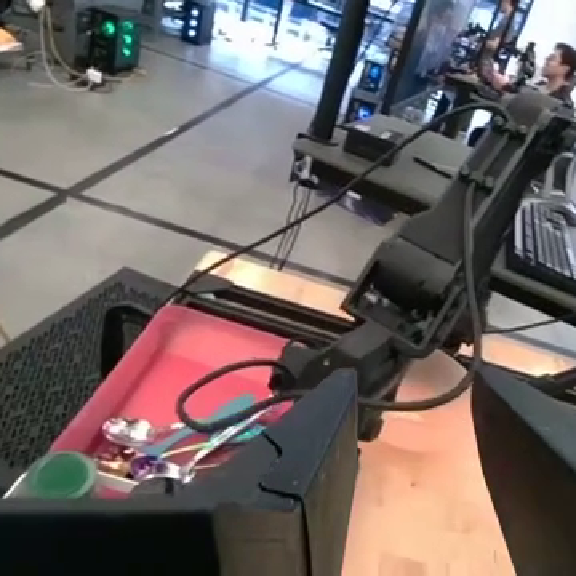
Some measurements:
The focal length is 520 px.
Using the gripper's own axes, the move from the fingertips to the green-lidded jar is 9 inches left, 7 inches down and 8 inches forward.
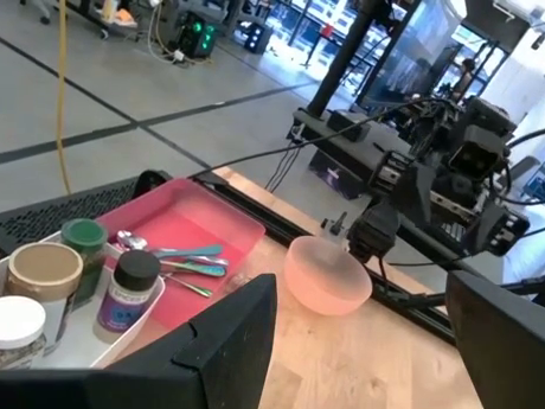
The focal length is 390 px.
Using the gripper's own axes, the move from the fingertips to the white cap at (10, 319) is 10 inches left, 5 inches down and 6 inches forward.
